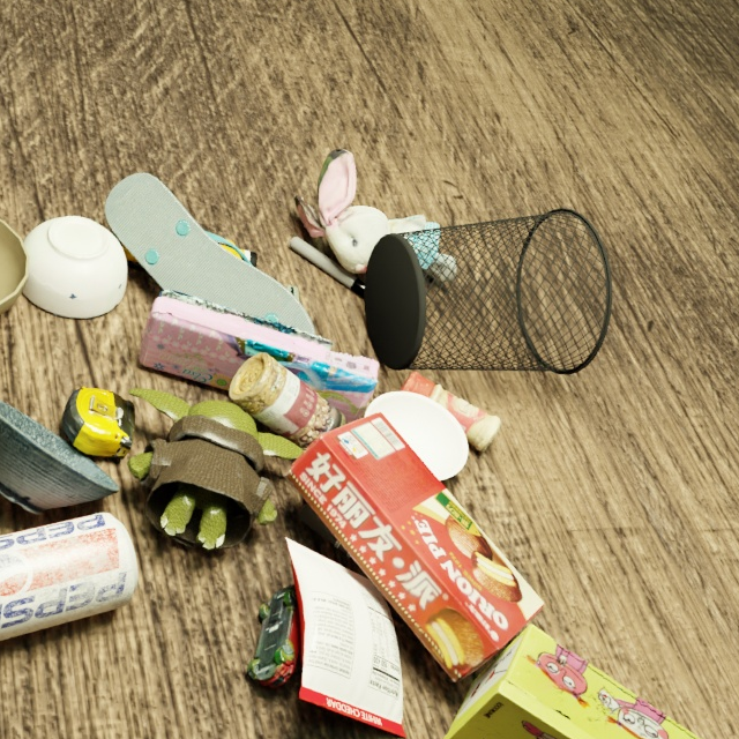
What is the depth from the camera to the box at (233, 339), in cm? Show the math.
Edge pixels: (145, 323), (375, 391)
Actual size parallel to the image plane ≈ 23.7 cm
Size in pixels = sqrt((375 - 145)^2 + (391 - 323)^2) = 240 px
Focal length ≈ 1060 px
Depth = focal length * actual size / size in pixels = 1060 * 23.7 / 240 = 104.7 cm
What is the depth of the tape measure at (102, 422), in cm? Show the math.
Edge pixels: (61, 424), (134, 424)
Actual size parallel to the image plane ≈ 6.7 cm
Size in pixels = 134 - 61 = 73 px
Depth = focal length * actual size / size in pixels = 1060 * 6.7 / 73 = 97.3 cm
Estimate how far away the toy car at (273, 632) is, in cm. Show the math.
Edge pixels: (290, 586), (269, 687)
Actual size parallel to the image plane ≈ 8.6 cm
Size in pixels = sqrt((290 - 269)^2 + (687 - 586)^2) = 103 px
Depth = focal length * actual size / size in pixels = 1060 * 8.6 / 103 = 88.5 cm
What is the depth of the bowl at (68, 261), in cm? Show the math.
Edge pixels: (26, 267), (128, 267)
Actual size parallel to the image plane ≈ 10.3 cm
Size in pixels = 128 - 26 = 102 px
Depth = focal length * actual size / size in pixels = 1060 * 10.3 / 102 = 107.0 cm
